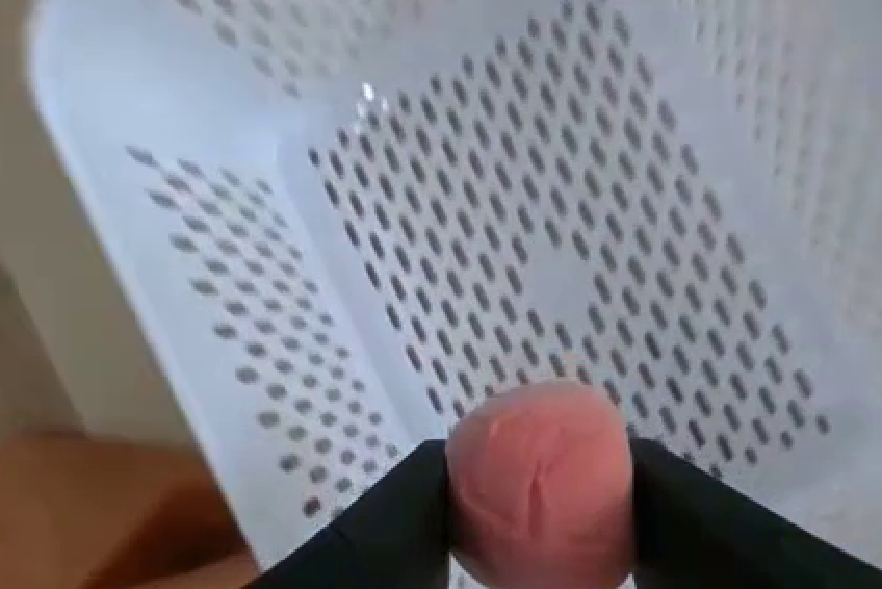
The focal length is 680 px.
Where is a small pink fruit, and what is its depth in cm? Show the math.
Position in the image: (543, 490)
Edges: (452, 506), (630, 490)
Apparent size = sqrt((630 - 452)**2 + (506 - 490)**2) = 179 px
Physical size ~ 2.4 cm
Distance from the camera = focal length * physical size / apparent size = 680 * 2.4 / 179 = 9.1 cm
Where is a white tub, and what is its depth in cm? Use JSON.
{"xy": [801, 207], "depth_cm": 18.2}
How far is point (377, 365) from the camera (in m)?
0.211
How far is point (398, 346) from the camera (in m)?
0.210
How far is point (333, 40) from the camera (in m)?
0.186
